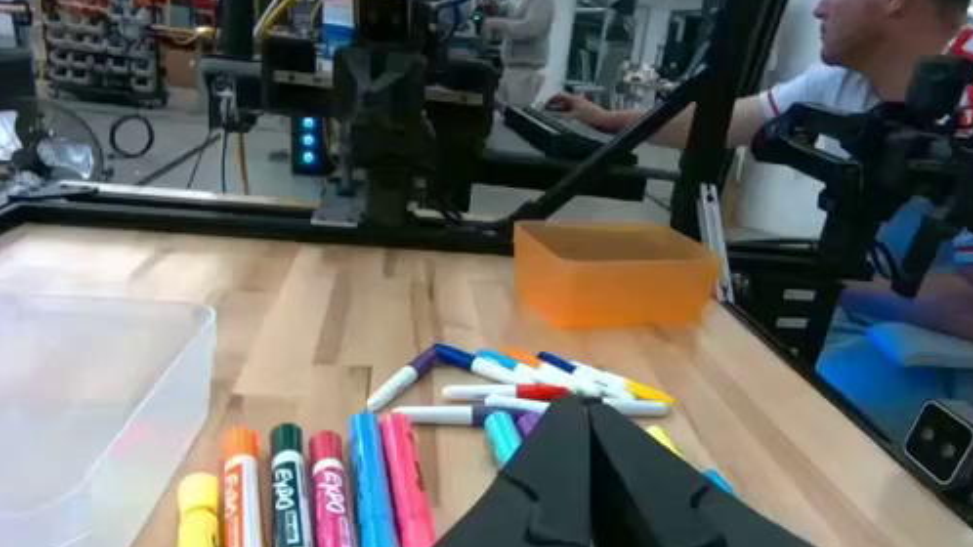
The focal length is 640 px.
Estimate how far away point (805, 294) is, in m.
0.880
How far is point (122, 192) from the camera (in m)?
0.756
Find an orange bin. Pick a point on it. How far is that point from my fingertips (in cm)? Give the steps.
Where the fingertips would meet: at (593, 428), depth ~ 11.0 cm
Orange bin: at (610, 274), depth ~ 58.8 cm
Ahead = object depth - fingertip depth = 58.8 - 11.0 = 47.8 cm
Right of the fingertips ~ 6.0 cm
Down from the fingertips ~ -5.9 cm
Total distance = sqrt(ahead**2 + right**2 + down**2) = sqrt(47.8**2 + 6.0**2 + (-5.9)**2) = 48.5 cm
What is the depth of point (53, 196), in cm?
71.3
